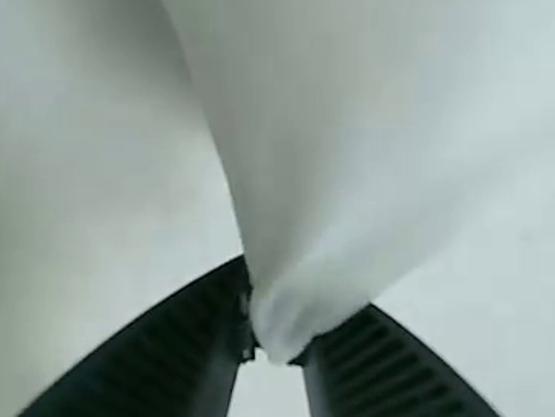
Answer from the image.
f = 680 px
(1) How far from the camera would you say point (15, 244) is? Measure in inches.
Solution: Close to 6.1in.
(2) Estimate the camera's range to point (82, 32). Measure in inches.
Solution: Roughly 5.3in from the viewpoint.
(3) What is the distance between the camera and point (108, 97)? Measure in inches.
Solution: Estimated at 5.5in.
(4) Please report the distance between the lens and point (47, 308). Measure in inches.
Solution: Somewhere near 6.4in.
